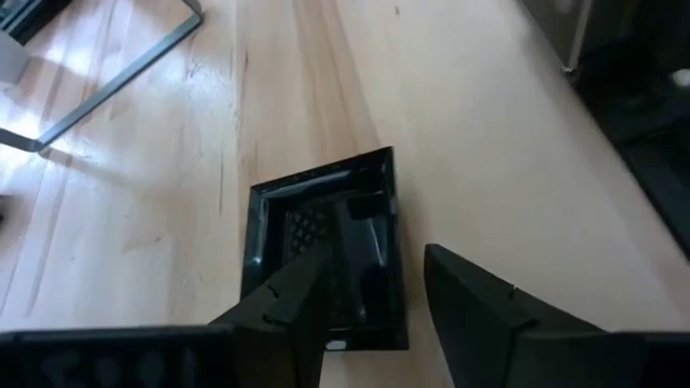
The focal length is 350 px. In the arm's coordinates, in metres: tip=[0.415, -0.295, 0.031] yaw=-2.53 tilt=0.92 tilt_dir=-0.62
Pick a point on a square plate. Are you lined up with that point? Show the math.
Square plate: at (362, 246)
Where the gripper would land if it went straight down: (380, 258)
Offset right in the image: about -0.004 m
Offset up in the image: about 0.003 m
Image right, in the arm's axes = (cos(yaw), sin(yaw)) = (cos(-2.53), sin(-2.53)) = (-0.819, -0.574)
Image up, in the arm's axes = (-sin(yaw), cos(yaw)) = (0.574, -0.819)
Move = offset right * image right + offset up * image up = -0.004 * (-0.819, -0.574) + 0.003 * (0.574, -0.819) = (0.005, 0.000) m
Target = tip + move = (0.415, -0.295) + (0.005, 0.000) = (0.420, -0.295) m
Distance to move = sqrt(0.005^2 + 0.000^2) = 0.005 m
Lined up (within 0.02 m)? 0.005 < 0.02, so yes
